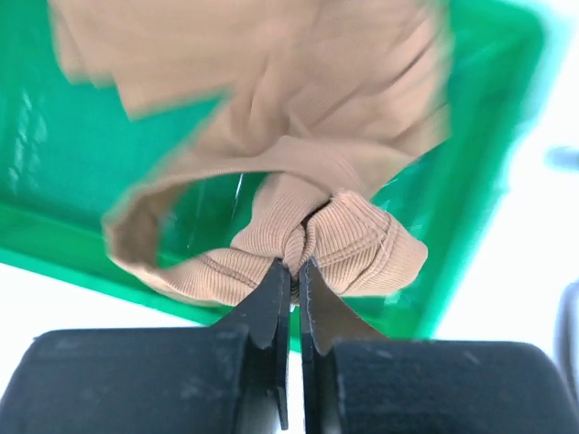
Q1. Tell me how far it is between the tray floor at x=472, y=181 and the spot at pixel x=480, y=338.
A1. They're about 9.0 inches apart.

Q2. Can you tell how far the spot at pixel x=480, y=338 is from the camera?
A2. It's about 1.3 inches away.

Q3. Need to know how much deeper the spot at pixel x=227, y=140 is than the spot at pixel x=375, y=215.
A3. The spot at pixel x=227, y=140 is farther by 5.0 inches.

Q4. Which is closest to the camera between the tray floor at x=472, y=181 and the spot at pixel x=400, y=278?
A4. The closer one is the spot at pixel x=400, y=278.

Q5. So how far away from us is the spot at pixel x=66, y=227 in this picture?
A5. About 11.6 inches from the camera.

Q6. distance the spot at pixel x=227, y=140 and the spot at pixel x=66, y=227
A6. Straight line: 6.1 inches.

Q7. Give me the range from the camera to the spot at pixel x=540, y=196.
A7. Estimated at 11.2 inches.

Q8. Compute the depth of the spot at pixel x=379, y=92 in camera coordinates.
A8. I'd say 10.1 inches.

